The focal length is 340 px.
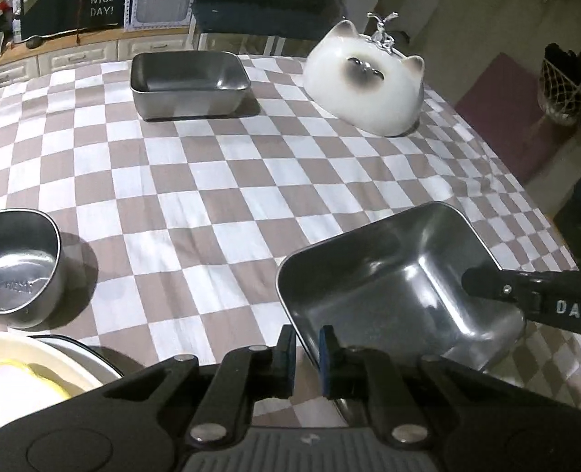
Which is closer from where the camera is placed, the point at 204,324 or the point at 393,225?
the point at 393,225

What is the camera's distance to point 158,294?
0.24 m

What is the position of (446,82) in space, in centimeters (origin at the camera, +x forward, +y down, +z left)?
(234.5, -125.0, -123.3)

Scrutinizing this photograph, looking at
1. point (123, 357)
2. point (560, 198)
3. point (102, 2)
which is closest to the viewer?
point (123, 357)

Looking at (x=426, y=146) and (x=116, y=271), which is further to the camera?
(x=426, y=146)

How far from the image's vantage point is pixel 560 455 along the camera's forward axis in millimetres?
37

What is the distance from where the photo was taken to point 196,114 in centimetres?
36.7

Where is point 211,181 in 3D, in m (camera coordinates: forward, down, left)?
(0.320, -0.052, 0.076)

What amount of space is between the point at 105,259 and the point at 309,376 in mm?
182

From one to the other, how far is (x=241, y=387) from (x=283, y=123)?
1.229ft

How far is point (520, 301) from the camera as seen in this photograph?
0.468 ft

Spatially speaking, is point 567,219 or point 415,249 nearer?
point 415,249

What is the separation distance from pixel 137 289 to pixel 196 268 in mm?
50

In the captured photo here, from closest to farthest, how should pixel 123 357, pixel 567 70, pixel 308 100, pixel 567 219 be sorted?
pixel 123 357 < pixel 308 100 < pixel 567 70 < pixel 567 219

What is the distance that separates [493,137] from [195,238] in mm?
2358

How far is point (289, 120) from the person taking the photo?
414 mm

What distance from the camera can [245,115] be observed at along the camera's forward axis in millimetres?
398

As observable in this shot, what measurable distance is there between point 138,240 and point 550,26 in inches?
99.78

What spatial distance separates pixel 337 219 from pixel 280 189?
6.4 centimetres

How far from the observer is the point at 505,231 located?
0.41 meters

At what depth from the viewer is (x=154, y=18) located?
1502 millimetres

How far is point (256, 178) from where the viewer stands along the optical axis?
0.34 meters

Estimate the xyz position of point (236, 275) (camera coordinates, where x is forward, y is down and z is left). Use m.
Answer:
(0.268, 0.031, 0.043)
